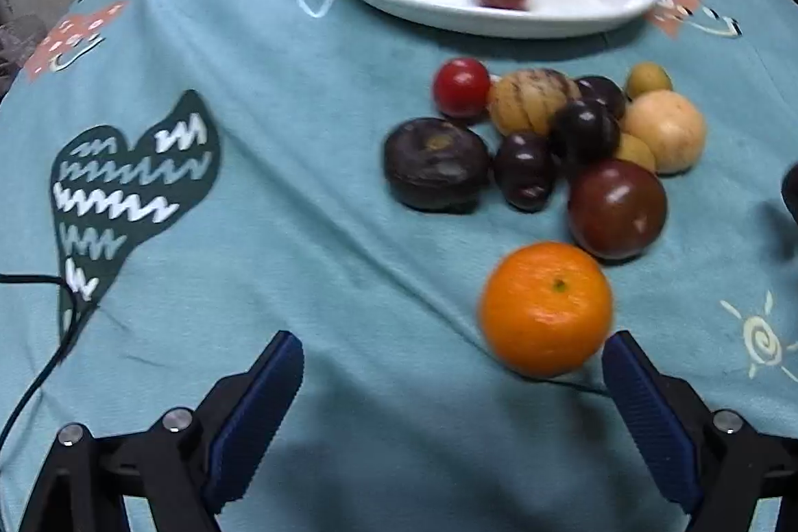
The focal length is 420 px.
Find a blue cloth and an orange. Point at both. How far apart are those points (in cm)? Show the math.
Blue cloth: pixel (437, 513), depth ≈ 11.1 cm
Orange: pixel (544, 308), depth ≈ 12.1 cm
Offset in the image plane ≈ 7.5 cm
Depth offset = 12.1 - 11.1 = 1.0 cm
Straight-line distance = √(offset in the image plane² + depth offset²) = √(7.5² + 1.0²) = 7.6 cm
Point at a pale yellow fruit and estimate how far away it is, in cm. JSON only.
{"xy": [647, 76], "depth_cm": 20.2}
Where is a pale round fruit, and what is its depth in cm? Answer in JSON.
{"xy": [662, 119], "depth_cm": 17.6}
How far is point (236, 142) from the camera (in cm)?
19.6
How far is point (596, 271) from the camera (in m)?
0.128
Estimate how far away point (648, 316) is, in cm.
15.0
